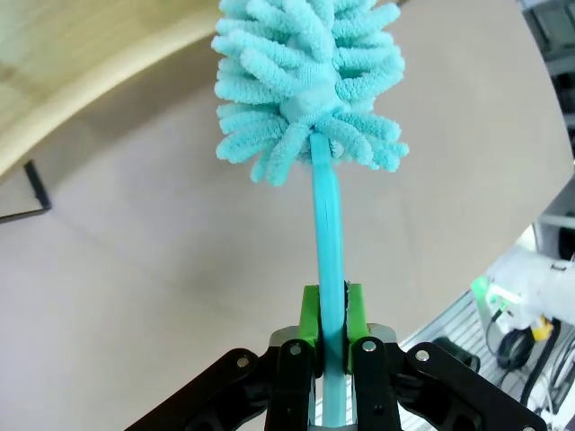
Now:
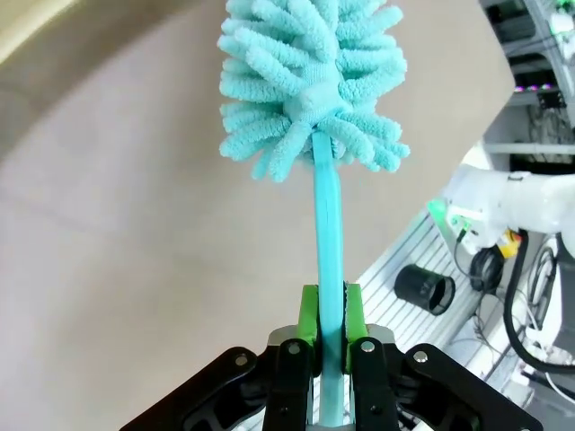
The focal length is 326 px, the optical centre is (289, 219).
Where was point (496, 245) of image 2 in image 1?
[529, 327]
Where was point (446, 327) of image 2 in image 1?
hidden
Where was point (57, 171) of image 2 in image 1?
[114, 208]
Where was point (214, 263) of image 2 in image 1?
[251, 320]
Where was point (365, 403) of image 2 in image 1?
on the gripper
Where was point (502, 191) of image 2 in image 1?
[543, 279]
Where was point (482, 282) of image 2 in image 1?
[509, 360]
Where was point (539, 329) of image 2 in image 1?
[554, 413]
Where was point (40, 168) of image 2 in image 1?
[97, 201]
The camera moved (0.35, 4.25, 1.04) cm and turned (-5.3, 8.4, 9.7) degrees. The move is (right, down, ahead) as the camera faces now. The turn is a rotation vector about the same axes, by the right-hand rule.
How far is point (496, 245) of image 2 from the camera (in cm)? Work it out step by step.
Same point in image 1: (529, 327)
Lens distortion: too large to triangulate
Depth ≈ 73.3 cm
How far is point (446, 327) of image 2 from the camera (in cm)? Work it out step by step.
Same point in image 1: hidden, so can't triangulate
Depth ≈ 74.5 cm
